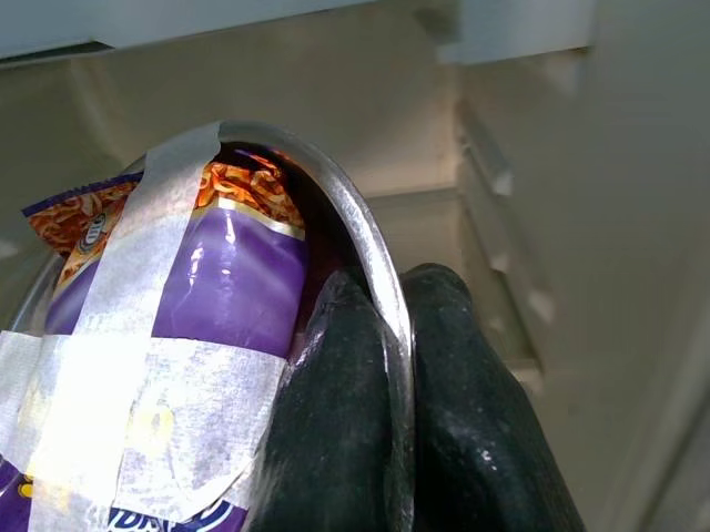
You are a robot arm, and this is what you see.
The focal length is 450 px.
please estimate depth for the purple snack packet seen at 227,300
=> approximately 10.1 centimetres
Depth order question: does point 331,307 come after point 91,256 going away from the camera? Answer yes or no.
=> no
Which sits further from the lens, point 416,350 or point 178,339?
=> point 178,339
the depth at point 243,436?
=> approximately 9.1 centimetres
